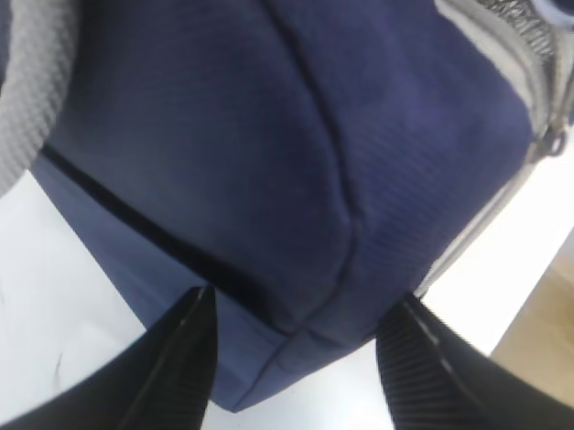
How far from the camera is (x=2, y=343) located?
21.2 centimetres

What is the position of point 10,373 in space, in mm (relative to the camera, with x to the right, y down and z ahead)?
(-125, 72, 209)

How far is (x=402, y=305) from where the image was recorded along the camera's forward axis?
104 millimetres

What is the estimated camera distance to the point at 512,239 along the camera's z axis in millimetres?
307

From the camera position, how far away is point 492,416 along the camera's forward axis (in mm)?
65

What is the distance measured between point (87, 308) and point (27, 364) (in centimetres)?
3.4

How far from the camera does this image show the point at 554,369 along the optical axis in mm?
1150

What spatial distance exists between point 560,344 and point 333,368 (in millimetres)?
1180

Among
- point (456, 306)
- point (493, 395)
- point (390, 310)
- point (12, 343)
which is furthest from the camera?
point (456, 306)

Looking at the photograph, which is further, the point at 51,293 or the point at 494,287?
the point at 494,287

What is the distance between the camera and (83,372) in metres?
0.216

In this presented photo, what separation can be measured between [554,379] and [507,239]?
3.465 ft

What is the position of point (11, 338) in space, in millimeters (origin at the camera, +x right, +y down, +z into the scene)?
(-128, 58, 214)

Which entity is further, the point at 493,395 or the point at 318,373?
the point at 318,373

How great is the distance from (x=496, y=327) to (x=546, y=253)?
0.072m

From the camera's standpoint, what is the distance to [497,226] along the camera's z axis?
0.309 m

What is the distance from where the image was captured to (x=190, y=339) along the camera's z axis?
9.4 centimetres

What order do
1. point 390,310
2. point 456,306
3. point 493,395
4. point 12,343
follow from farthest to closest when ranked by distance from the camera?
point 456,306
point 12,343
point 390,310
point 493,395

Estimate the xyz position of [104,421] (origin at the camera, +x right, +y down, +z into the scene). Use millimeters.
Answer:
(-25, 28, 63)

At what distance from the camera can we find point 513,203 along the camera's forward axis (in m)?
0.320

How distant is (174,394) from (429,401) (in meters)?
0.046

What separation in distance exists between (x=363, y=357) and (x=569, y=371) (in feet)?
3.846

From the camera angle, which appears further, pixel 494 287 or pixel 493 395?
pixel 494 287
